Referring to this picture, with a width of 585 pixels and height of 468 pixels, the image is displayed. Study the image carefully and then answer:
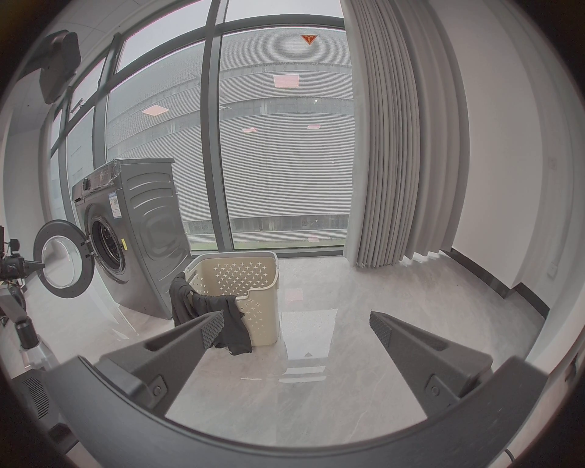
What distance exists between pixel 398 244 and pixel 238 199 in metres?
1.300

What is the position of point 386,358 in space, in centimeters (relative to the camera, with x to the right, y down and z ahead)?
(39.1, 52.3, 49.5)

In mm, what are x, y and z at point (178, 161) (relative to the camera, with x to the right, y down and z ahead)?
(-933, -591, 1052)

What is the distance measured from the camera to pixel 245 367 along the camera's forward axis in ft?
1.652

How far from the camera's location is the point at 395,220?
3.253 ft

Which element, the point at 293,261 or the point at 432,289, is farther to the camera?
the point at 293,261

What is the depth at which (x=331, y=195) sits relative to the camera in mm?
1214

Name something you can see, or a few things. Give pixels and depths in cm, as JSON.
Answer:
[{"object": "beige laundry basket", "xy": [250, 274], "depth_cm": 72.9}, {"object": "dark garment", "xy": [208, 307], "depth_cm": 46.0}, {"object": "grey washing machine", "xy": [147, 226], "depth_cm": 58.3}]

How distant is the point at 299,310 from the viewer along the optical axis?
80.7 centimetres

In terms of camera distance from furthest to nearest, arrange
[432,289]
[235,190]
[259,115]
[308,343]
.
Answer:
1. [235,190]
2. [259,115]
3. [432,289]
4. [308,343]

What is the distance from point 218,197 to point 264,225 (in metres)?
0.435

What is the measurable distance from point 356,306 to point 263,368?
568 millimetres

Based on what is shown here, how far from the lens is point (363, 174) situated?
2.921 ft

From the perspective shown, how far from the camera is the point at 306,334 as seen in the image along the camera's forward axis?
662 millimetres

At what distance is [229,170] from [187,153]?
0.387 m

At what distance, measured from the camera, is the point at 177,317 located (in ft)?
1.533

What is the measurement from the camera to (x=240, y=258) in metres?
0.697

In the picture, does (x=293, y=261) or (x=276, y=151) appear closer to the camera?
(x=276, y=151)
